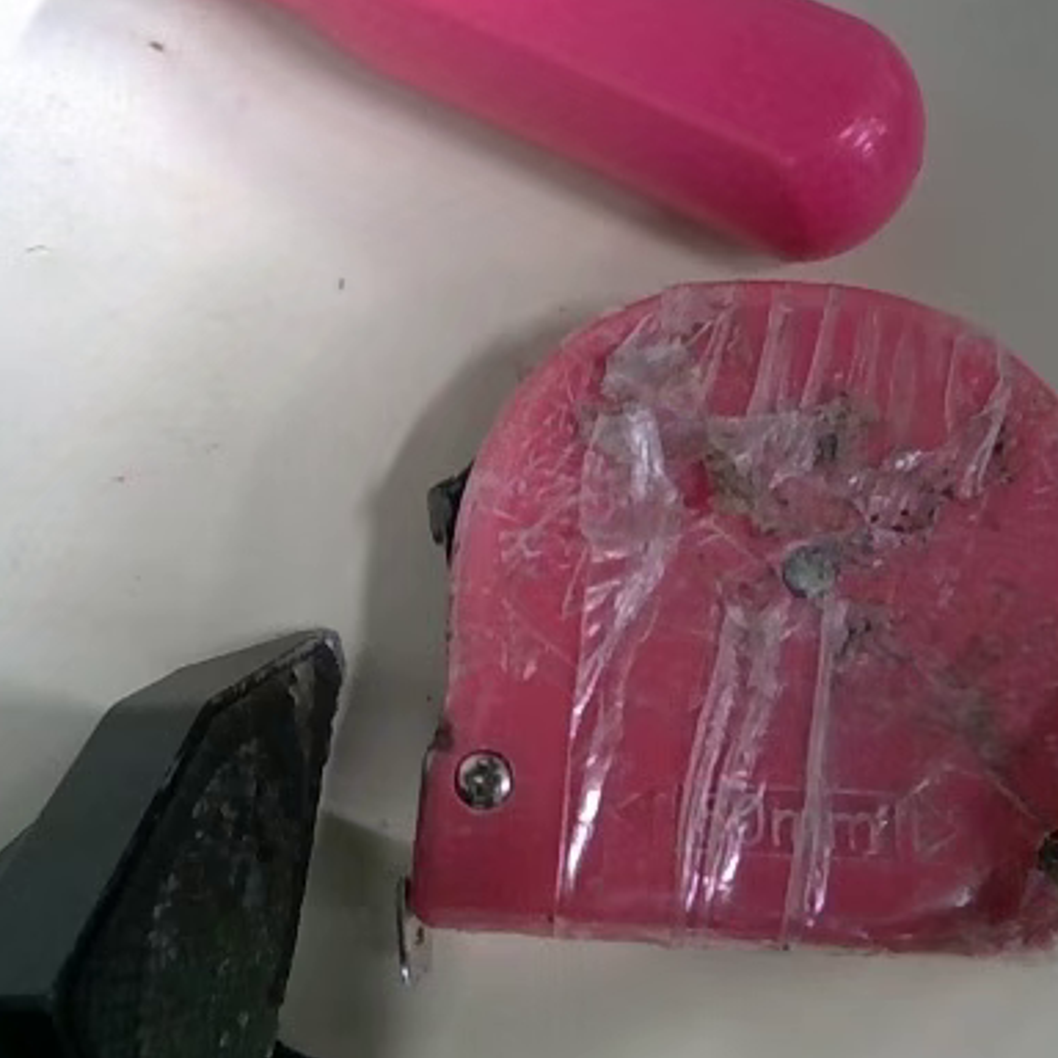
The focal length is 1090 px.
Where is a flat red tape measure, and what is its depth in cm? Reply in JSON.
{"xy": [786, 610], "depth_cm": 8.5}
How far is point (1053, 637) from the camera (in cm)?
8.6
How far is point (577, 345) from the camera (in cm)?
9.0
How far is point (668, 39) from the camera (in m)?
0.091
